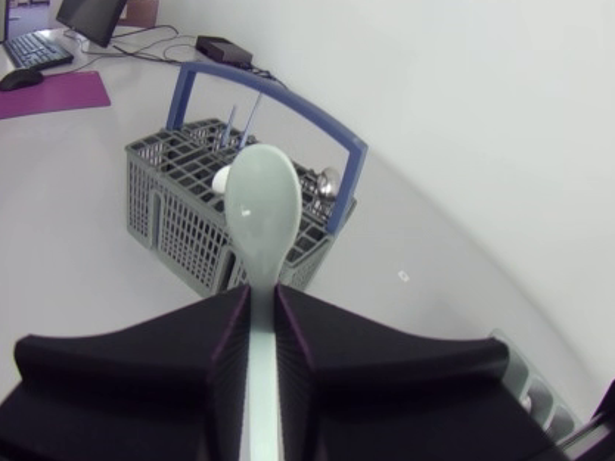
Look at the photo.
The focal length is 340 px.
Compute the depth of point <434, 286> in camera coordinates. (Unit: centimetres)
Somewhere near 50.6 cm.
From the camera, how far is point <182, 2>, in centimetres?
Roughly 145.4 cm.
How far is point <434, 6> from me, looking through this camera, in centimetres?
That's 58.9 cm.
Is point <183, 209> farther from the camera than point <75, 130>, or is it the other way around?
Point <75, 130>, by depth.
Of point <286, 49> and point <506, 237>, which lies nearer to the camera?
Point <506, 237>, by the look of it.
